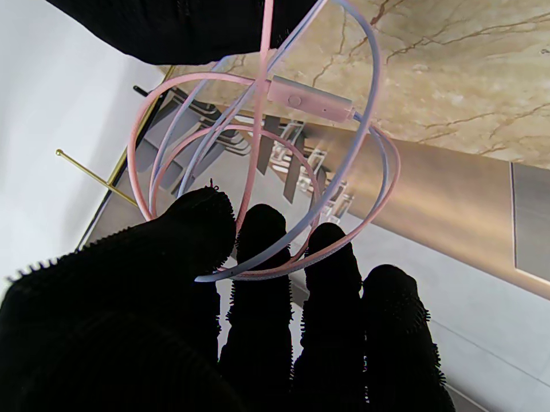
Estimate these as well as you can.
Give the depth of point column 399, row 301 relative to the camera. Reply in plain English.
Looking through the camera, point column 399, row 301 is about 10.0 cm away.

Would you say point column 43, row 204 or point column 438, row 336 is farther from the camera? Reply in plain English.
Comparing how far point column 43, row 204 and point column 438, row 336 are from the camera, the farther is point column 43, row 204.

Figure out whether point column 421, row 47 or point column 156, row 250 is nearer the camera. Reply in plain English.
Out of point column 156, row 250 and point column 421, row 47, closest to the camera is point column 156, row 250.

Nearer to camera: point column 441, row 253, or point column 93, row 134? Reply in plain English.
Comparing how far point column 441, row 253 and point column 93, row 134 are from the camera, the nearer is point column 441, row 253.

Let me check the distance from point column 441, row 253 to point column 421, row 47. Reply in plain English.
Point column 421, row 47 lies at a distance from point column 441, row 253 of about 27.2 cm.

